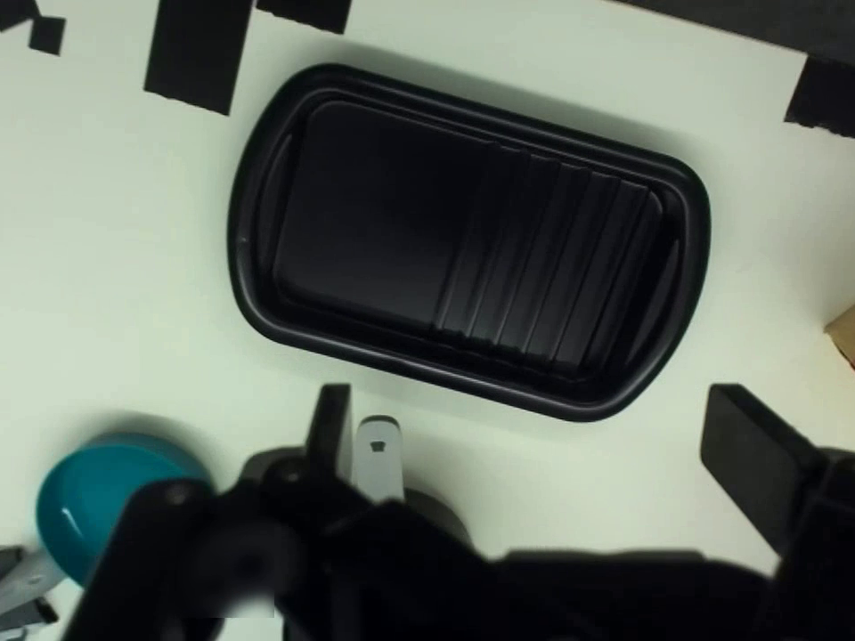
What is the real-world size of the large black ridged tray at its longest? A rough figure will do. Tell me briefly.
Probably 255 mm.
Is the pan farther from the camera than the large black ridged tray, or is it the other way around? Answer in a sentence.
The more distant is the pan.
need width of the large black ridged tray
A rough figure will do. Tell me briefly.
Looks like 151 mm.
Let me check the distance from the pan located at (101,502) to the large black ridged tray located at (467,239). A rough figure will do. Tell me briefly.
298 mm
